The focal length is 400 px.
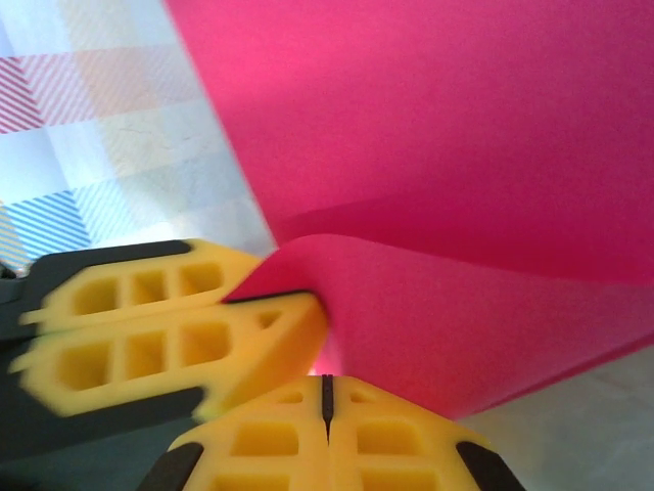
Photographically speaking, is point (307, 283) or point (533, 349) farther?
point (307, 283)

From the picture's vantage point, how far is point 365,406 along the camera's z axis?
0.243 ft

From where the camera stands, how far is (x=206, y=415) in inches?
2.95

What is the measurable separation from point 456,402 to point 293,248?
0.042 m

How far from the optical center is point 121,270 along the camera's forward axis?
9.9 cm

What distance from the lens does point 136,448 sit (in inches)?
2.93

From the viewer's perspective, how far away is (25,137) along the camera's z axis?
0.517 m

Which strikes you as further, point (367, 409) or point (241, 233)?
point (241, 233)

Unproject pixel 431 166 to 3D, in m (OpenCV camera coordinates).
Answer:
(0.017, -0.013, 0.062)

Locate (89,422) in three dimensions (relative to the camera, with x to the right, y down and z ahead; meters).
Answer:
(-0.042, 0.032, 0.072)

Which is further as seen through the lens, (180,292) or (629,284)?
(180,292)

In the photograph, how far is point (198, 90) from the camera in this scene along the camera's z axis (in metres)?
0.122

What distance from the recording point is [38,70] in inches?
14.31

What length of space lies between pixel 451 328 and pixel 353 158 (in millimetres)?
36

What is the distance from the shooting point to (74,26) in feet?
0.691

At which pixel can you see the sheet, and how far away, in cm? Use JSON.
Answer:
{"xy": [460, 153], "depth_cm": 5.8}

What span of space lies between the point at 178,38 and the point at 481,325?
118 mm
